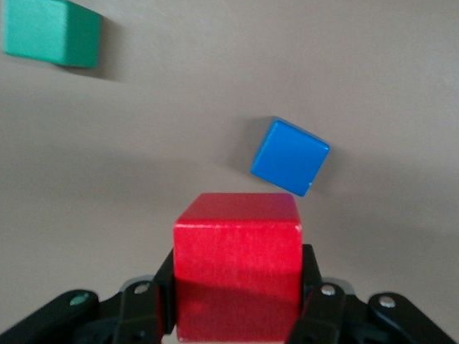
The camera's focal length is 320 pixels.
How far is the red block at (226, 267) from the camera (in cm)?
12.7
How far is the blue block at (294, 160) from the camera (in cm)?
26.8
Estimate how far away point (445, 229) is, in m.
0.323
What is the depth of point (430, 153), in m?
0.311
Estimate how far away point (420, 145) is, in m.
0.310
